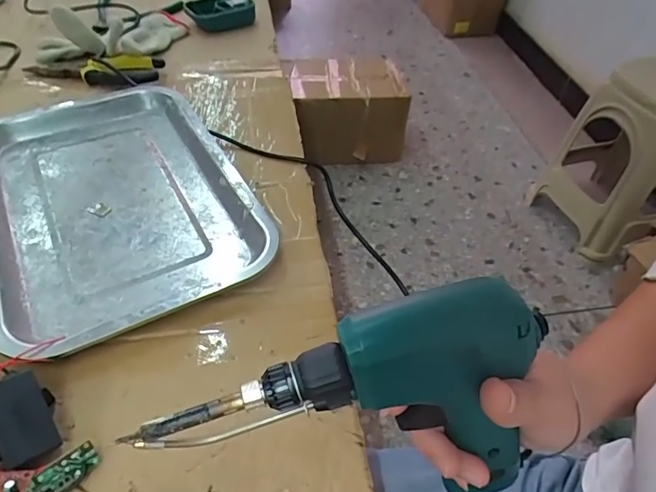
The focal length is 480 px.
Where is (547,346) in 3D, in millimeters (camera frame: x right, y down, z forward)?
(606, 279, 1326)

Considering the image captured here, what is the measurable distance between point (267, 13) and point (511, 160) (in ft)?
4.859

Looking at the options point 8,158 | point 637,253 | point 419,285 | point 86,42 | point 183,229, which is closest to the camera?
point 183,229

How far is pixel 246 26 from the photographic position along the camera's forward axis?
2.323 ft

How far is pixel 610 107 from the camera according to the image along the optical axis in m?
1.428

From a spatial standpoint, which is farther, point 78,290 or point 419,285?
point 419,285

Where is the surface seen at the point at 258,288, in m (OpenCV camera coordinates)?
(-0.054, 0.033, 0.368)

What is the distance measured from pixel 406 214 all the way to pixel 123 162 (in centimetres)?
128.9

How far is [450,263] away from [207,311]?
125.7 cm

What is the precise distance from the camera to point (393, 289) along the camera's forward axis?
1.404 meters

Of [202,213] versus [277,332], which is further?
[202,213]

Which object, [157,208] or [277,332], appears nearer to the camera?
[277,332]

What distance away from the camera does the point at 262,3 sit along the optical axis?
0.730 metres

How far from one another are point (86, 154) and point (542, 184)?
5.167 ft

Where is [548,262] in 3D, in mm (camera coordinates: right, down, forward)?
(715, 56, 1562)

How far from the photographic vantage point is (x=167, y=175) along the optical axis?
455mm

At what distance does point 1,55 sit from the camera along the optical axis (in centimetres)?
62.1

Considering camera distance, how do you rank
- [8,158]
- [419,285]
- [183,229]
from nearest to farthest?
1. [183,229]
2. [8,158]
3. [419,285]

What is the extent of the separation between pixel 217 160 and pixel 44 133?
0.205 m

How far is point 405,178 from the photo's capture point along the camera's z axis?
1.809 m

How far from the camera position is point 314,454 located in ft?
0.922

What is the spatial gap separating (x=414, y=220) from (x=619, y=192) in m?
0.606

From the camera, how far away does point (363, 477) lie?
10.83 inches
